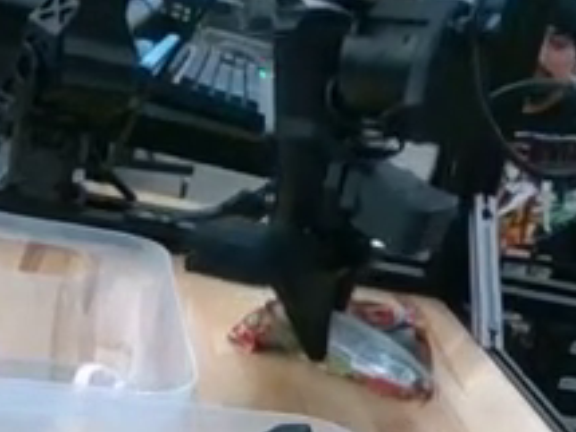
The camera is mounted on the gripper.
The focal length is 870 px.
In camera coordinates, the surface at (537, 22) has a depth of 773 millimetres.
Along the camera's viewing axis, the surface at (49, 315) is 526 millimetres out.
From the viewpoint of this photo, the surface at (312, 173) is 515 millimetres away.
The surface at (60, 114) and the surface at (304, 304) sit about 253 millimetres from each other.
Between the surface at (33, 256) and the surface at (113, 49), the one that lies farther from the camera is the surface at (113, 49).
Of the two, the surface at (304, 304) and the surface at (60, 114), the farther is the surface at (60, 114).
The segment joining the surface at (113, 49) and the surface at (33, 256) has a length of 180 millimetres.
